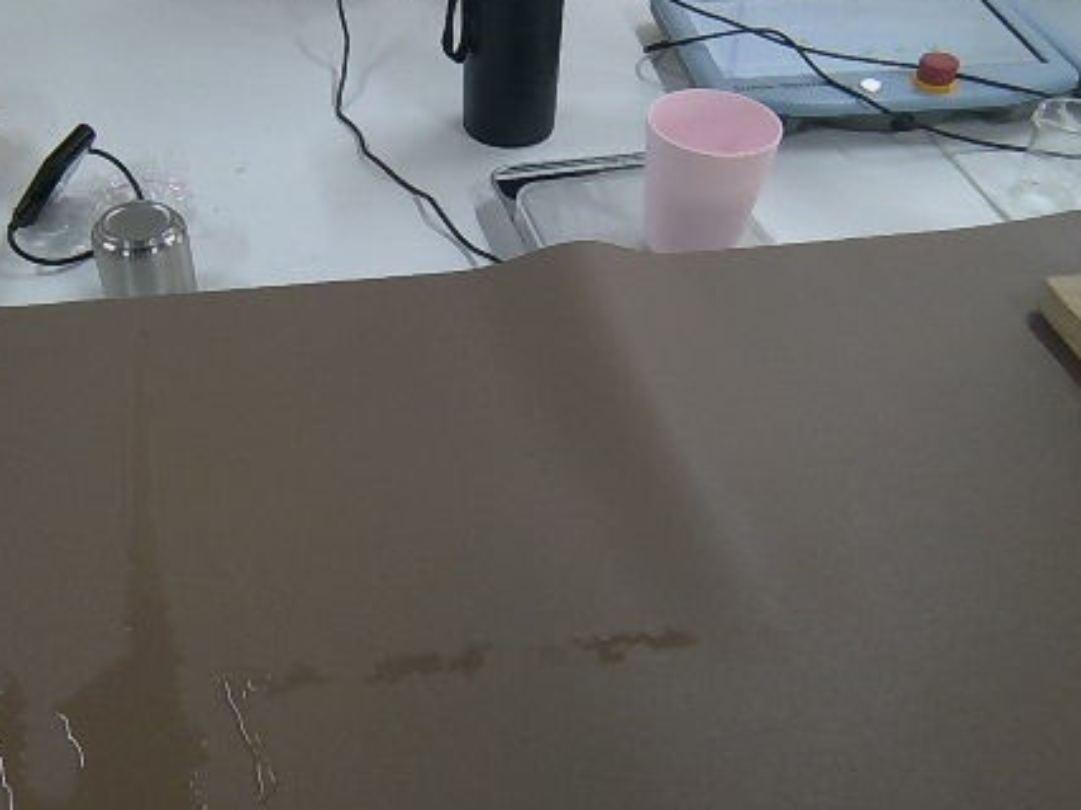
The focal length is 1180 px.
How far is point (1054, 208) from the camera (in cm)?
83.1
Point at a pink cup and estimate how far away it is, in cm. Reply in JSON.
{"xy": [710, 137], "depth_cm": 67.1}
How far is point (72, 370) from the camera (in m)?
0.527
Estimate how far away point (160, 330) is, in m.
0.549
